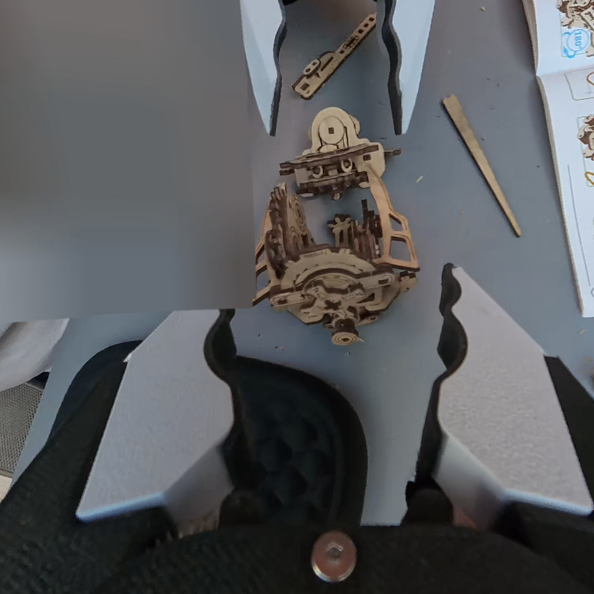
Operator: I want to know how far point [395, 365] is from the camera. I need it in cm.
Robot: ~19.1 centimeters
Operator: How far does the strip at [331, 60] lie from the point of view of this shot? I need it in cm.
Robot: ~26.5 centimeters
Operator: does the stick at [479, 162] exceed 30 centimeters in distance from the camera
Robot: no
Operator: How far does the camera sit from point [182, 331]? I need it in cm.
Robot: ~10.2 centimeters
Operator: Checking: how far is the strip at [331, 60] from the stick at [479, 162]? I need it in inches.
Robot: ~5.3 inches
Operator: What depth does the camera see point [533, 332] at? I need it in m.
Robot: ~0.171 meters
